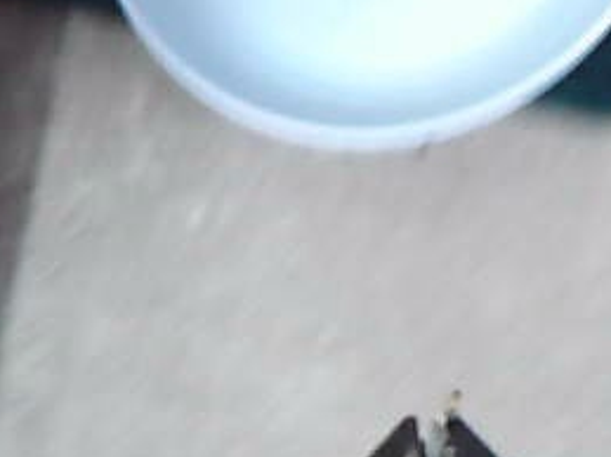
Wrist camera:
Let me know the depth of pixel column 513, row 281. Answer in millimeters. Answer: Approximately 348 mm.
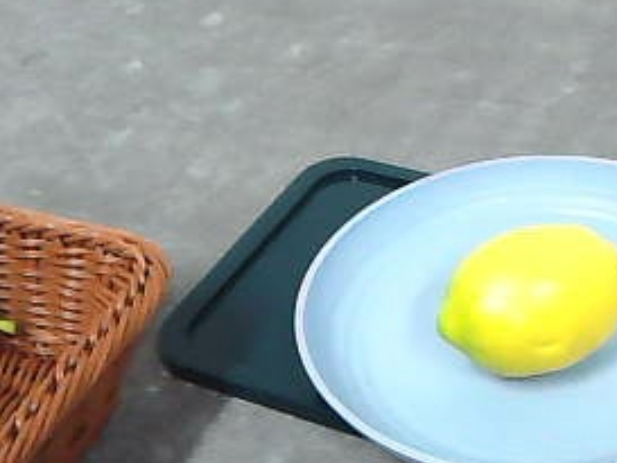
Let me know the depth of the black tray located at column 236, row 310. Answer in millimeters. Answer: Approximately 468 mm.
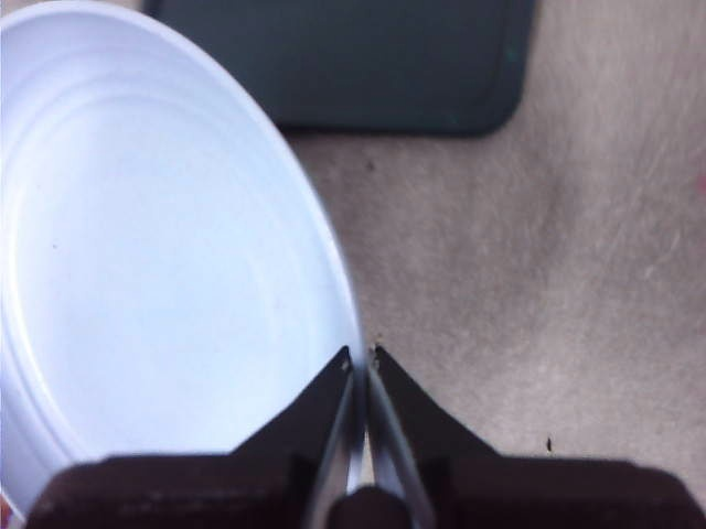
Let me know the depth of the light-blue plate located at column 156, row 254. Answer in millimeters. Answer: Approximately 177 mm.
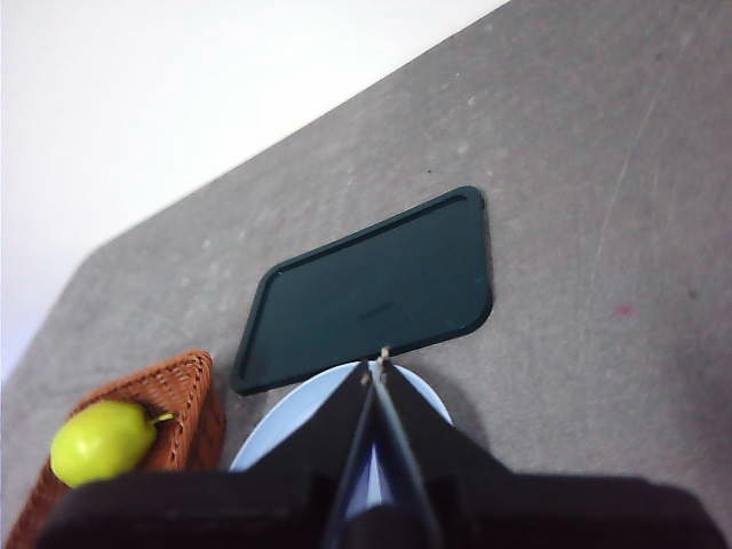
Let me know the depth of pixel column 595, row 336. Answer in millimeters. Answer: Approximately 325 mm.
